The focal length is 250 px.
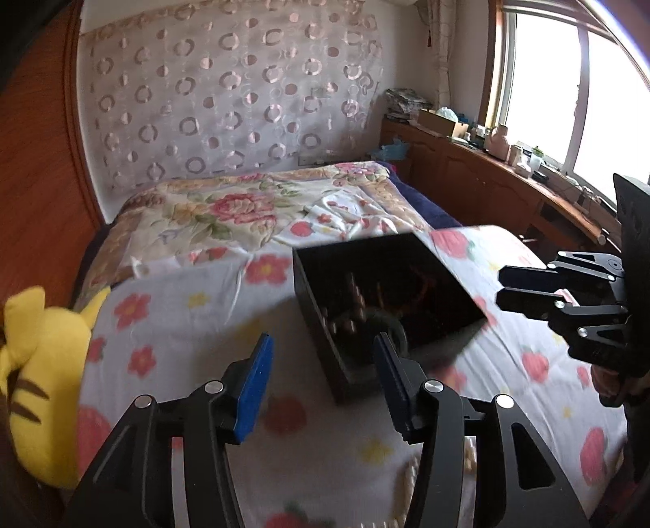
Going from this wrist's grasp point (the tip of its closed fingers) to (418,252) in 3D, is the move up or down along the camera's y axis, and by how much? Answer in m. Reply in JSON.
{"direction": "up", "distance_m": 0.059}

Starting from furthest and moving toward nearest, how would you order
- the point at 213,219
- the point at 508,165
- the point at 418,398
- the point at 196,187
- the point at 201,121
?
the point at 201,121, the point at 508,165, the point at 196,187, the point at 213,219, the point at 418,398

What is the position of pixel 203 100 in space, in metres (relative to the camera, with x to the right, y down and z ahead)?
(-0.850, -1.230, 1.277)

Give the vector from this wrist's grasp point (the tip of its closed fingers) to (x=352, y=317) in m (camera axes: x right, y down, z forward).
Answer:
(0.023, -0.001, 0.072)

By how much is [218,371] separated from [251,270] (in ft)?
0.41

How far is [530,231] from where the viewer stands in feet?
3.17

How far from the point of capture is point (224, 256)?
561mm

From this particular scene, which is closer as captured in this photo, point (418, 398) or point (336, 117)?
point (418, 398)

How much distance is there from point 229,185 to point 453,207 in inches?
53.97

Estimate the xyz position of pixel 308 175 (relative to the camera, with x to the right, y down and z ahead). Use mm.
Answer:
(-81, -509, 1185)

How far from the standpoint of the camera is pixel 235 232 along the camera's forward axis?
31.05 inches

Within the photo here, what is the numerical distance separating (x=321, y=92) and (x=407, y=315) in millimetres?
1951

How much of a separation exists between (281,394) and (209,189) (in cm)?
112.0

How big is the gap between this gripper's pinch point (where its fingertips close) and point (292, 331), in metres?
0.10

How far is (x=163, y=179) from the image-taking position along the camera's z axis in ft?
5.01

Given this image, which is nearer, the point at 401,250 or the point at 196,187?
the point at 401,250

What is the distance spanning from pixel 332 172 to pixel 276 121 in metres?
0.85

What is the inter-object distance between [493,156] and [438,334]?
1652 mm

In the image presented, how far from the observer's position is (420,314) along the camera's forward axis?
227 mm

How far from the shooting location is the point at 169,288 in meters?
0.25

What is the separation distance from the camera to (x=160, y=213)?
0.83 metres

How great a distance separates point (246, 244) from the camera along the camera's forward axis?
74.7 centimetres

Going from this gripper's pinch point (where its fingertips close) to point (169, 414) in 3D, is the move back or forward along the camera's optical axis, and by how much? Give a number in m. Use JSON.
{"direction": "back", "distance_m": 0.070}

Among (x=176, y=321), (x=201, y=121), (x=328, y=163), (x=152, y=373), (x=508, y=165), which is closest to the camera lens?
(x=152, y=373)

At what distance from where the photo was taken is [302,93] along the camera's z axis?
4.934 feet

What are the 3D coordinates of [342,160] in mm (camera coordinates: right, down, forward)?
(153, -988, 1970)

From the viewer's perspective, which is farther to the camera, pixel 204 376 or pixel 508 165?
pixel 508 165
